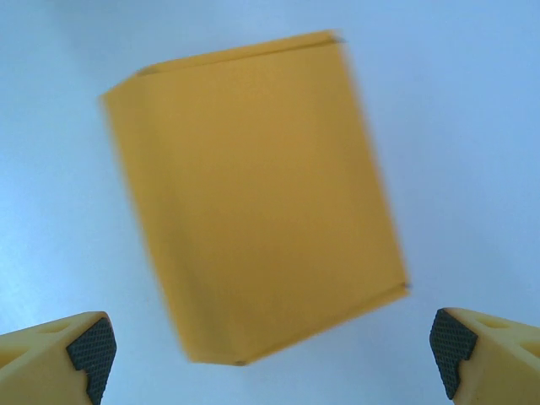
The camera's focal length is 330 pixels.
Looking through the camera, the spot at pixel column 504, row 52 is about 261 millimeters away.
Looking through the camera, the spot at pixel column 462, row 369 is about 81 millimeters away.
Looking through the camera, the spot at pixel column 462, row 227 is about 245 millimeters away.
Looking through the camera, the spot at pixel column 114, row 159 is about 183 millimeters away.
